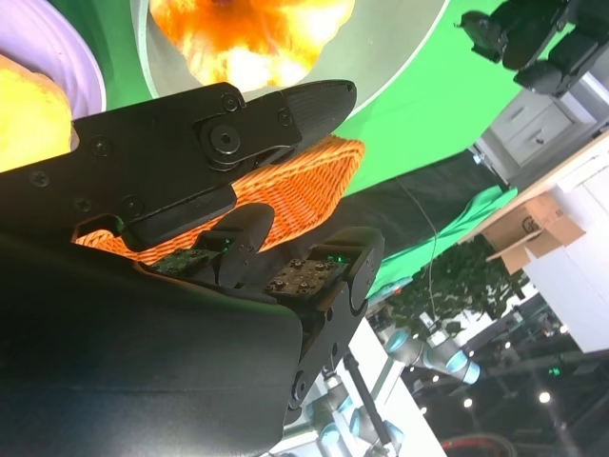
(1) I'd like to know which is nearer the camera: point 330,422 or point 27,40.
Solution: For point 330,422 versus point 27,40, closer to the camera is point 27,40.
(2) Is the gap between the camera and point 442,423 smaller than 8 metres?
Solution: yes
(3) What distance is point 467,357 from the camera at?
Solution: The camera sees point 467,357 at a depth of 1.23 metres.
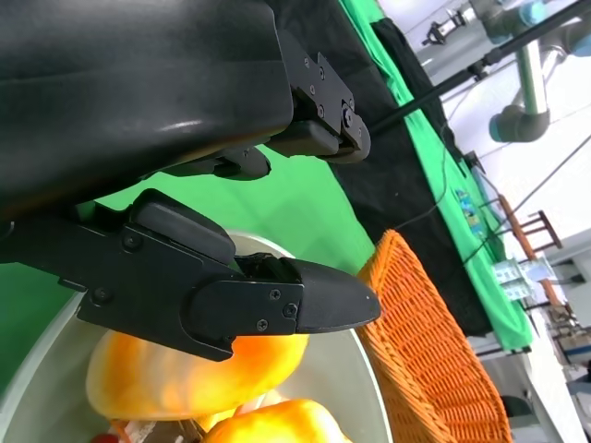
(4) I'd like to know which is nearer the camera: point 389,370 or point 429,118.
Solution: For point 389,370 versus point 429,118, closer to the camera is point 389,370.
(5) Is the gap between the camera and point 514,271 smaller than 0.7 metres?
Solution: no
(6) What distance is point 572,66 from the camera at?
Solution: The camera sees point 572,66 at a depth of 1.59 metres.
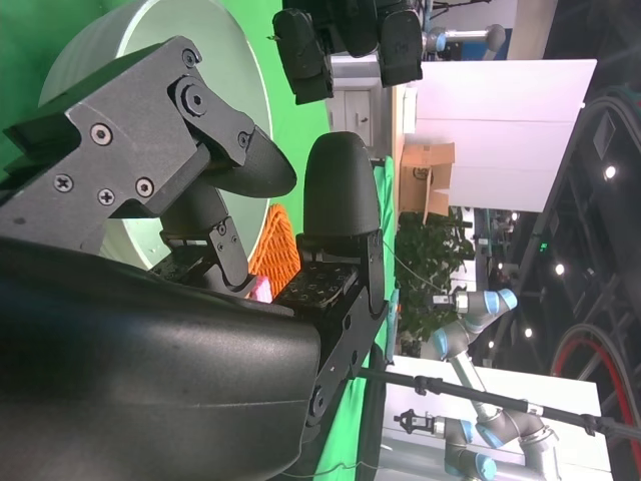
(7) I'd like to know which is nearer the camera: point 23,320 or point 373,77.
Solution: For point 23,320 versus point 373,77, closer to the camera is point 23,320.
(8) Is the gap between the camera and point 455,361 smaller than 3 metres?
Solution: yes
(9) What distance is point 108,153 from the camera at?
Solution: The camera sees point 108,153 at a depth of 0.09 metres.
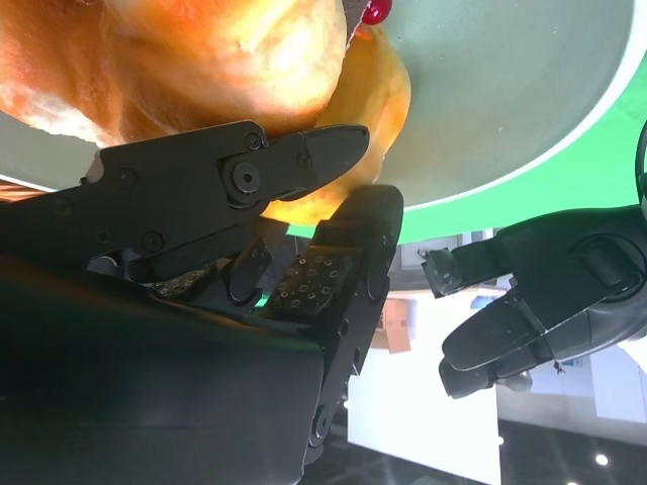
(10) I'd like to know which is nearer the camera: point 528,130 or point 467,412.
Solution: For point 528,130 versus point 467,412, closer to the camera is point 528,130.
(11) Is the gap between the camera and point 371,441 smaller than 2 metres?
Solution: no
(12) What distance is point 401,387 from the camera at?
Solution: The camera sees point 401,387 at a depth of 2.46 metres.
